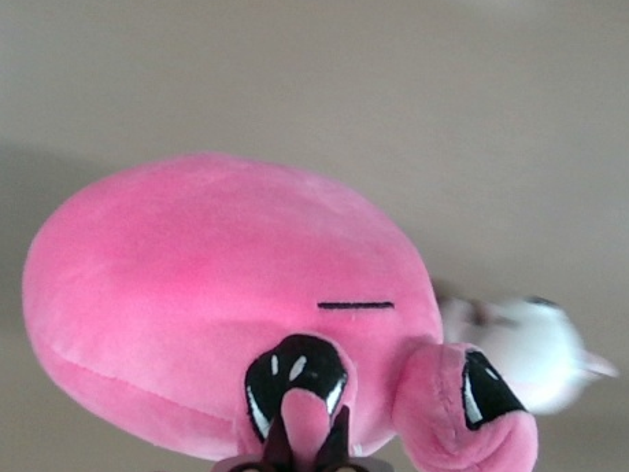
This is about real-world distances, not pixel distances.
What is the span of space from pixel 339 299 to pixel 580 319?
1.995ft

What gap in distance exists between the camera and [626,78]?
636mm

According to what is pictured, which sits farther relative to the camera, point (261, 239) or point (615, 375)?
point (615, 375)

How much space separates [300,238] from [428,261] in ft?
1.410

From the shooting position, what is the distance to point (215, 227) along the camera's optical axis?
187 millimetres

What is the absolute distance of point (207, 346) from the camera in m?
0.170

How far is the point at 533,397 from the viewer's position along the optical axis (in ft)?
1.532

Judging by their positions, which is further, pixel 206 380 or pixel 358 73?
pixel 358 73

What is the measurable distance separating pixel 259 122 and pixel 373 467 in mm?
430

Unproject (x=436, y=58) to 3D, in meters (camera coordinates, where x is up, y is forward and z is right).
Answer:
(0.188, 0.561, 0.129)

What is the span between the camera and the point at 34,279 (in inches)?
6.95

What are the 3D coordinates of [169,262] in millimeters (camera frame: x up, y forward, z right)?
(-9, 178, -48)

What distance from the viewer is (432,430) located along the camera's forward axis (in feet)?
0.560

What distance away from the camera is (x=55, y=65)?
0.464 metres

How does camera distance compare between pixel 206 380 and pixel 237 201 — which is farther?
pixel 237 201

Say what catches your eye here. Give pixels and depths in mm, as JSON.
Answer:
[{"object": "toy", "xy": [215, 290], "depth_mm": 176}]

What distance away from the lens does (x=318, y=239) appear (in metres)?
0.192

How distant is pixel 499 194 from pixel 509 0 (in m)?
0.211
